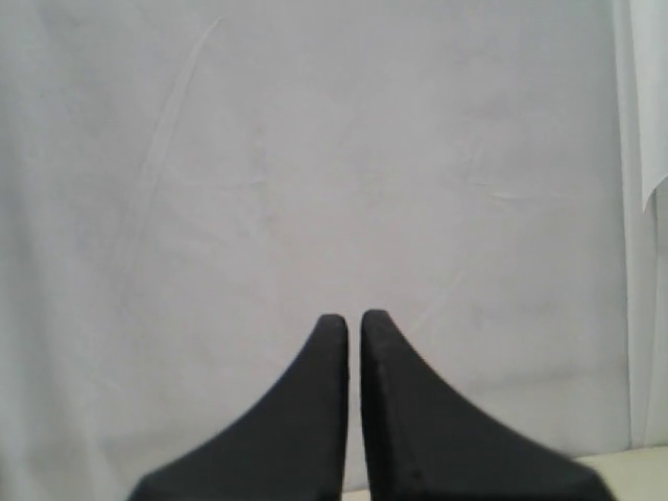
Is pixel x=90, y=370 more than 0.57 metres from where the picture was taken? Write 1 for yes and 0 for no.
1

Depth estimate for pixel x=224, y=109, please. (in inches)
About 28.6 inches from the camera.

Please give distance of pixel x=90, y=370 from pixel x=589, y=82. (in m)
0.780 metres or so.

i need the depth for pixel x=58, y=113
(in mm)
730 millimetres or so.

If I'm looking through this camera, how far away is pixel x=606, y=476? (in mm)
Roughly 645 millimetres from the viewpoint.

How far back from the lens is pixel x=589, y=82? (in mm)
I'd say 670 millimetres.

